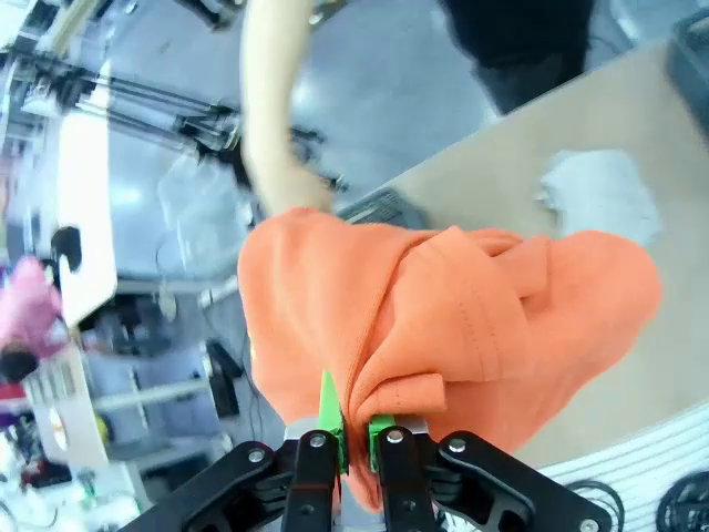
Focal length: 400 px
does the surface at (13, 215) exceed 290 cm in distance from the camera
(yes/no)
yes
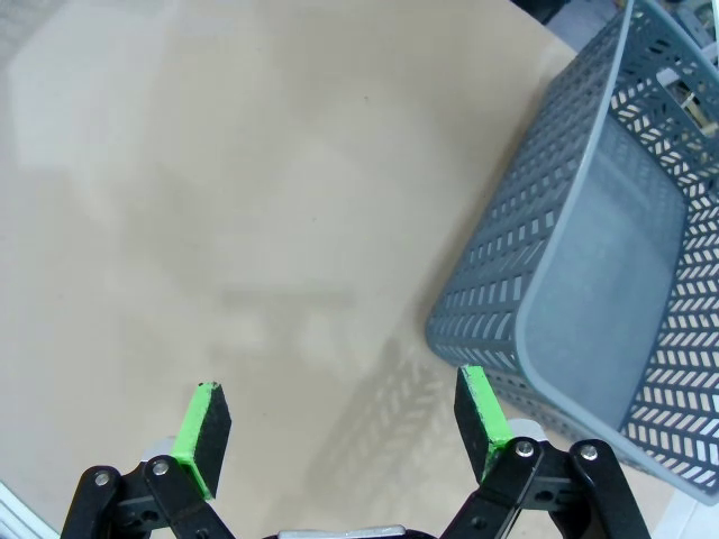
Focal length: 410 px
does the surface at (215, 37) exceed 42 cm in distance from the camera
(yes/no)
no
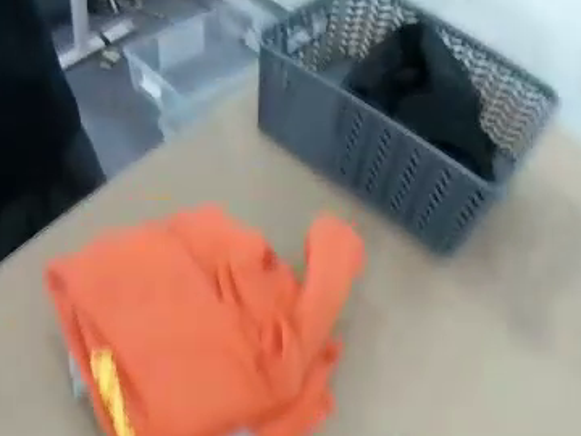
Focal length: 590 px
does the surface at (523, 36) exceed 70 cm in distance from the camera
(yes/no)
yes
